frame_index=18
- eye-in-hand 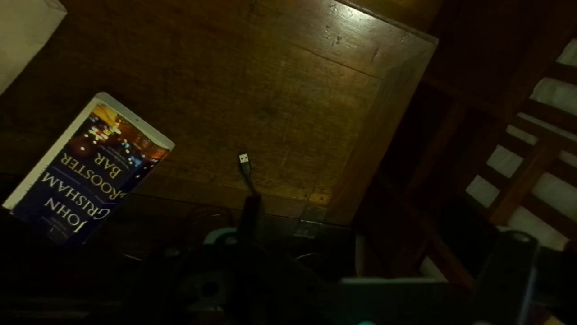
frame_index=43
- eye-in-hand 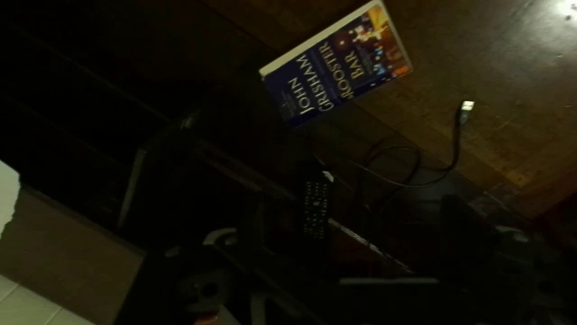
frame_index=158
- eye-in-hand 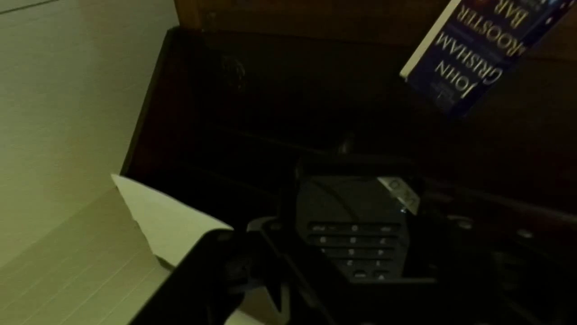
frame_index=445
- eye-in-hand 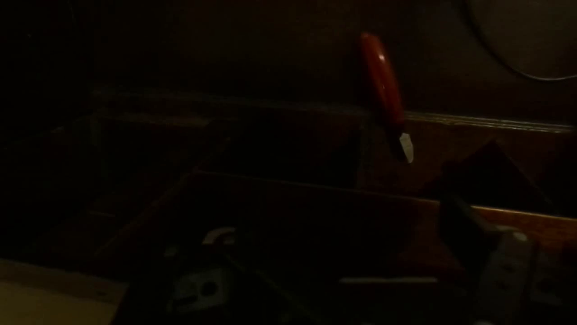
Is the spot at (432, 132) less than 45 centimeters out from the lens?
Yes
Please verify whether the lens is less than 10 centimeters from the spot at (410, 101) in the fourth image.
No
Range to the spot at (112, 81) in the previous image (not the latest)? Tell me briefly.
Around 95.5 centimeters.
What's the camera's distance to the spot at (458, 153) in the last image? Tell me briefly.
Approximately 32.3 centimeters.
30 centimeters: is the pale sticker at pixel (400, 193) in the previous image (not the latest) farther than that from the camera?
No
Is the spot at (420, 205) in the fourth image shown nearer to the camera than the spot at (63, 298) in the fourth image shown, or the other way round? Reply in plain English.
Going with the spot at (63, 298) in the fourth image shown.
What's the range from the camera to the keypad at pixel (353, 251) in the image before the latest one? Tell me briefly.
Approximately 15.9 centimeters.
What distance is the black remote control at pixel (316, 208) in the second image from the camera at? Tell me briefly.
61.4 centimeters or so.
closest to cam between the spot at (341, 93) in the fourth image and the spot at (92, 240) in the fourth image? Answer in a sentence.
The spot at (92, 240) in the fourth image is nearer.
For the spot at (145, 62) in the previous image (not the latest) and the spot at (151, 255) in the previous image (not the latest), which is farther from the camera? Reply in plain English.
The spot at (145, 62) in the previous image (not the latest), by depth.
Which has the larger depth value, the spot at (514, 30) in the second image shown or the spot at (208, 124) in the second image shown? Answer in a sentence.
The farther one is the spot at (208, 124) in the second image shown.
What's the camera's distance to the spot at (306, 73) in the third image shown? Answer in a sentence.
The spot at (306, 73) in the third image shown sits about 57.1 centimeters away.
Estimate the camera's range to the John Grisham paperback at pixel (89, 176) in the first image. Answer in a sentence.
I'd estimate 41.2 centimeters.
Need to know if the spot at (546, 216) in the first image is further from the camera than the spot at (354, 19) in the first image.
Yes
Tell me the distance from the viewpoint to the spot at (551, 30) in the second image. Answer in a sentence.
It's 40.7 centimeters away.
